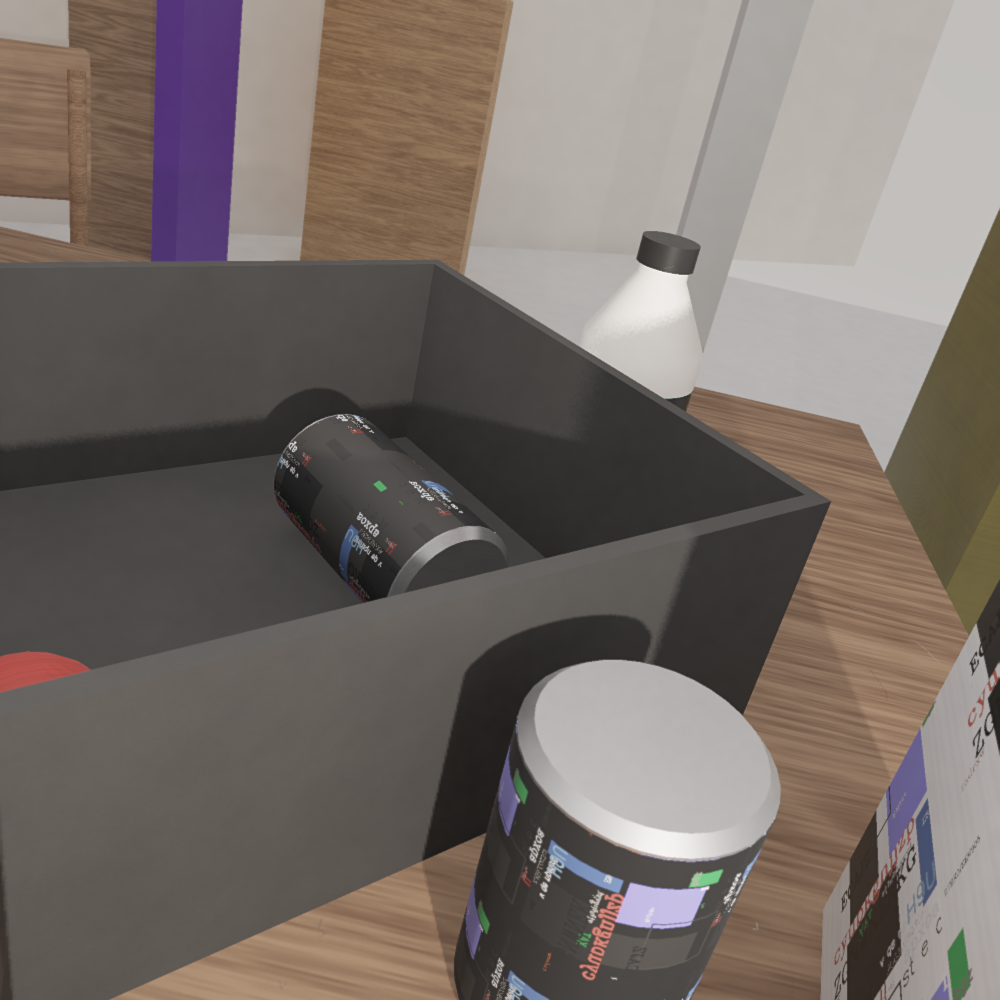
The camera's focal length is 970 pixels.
**Question:** Based on this photo, what's the distance between the surface at (x=949, y=494) and the can at (x=615, y=839)?
**Answer:** Approx. 118.9cm.

**Question:** Please report the distance between the lens and the surface at (x=949, y=494).
**Answer:** Approx. 128.1cm.

**Question:** Say whether the can at (x=615, y=839) sits closer to the lens than the surface at (x=393, y=787) does.
**Answer:** Yes.

**Question:** Tell me the distance between the camera and the surface at (x=132, y=413).
**Answer:** Approx. 51.8cm.

**Question:** I want to know how far the surface at (x=844, y=730) is from the surface at (x=378, y=683).
**Answer:** Approx. 27.5cm.

**Question:** The surface at (x=645, y=541) — depth?
**Answer:** Approx. 34.0cm.

**Question:** Give me the depth of the surface at (x=844, y=730).
**Answer:** Approx. 46.6cm.

**Question:** Tell me how much more distant the surface at (x=261, y=103) is than the surface at (x=378, y=683).
**Answer:** Approx. 324.5cm.

